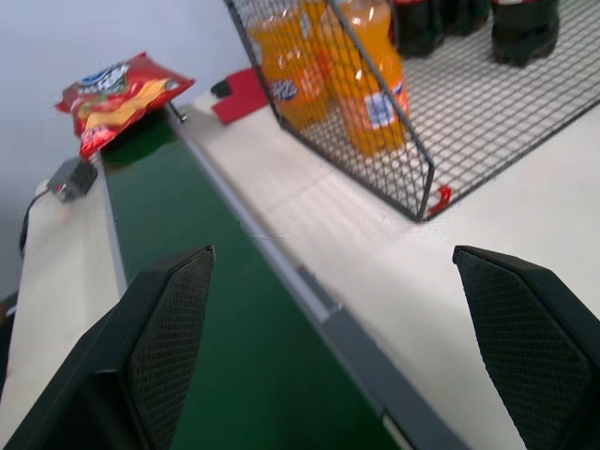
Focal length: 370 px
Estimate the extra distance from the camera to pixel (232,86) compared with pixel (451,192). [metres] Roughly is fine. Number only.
0.29
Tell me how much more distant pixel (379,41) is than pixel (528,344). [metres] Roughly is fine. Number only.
0.21
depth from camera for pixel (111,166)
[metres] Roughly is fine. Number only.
0.36
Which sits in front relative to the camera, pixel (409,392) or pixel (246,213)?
pixel (409,392)
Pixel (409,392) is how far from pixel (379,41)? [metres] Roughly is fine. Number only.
0.25
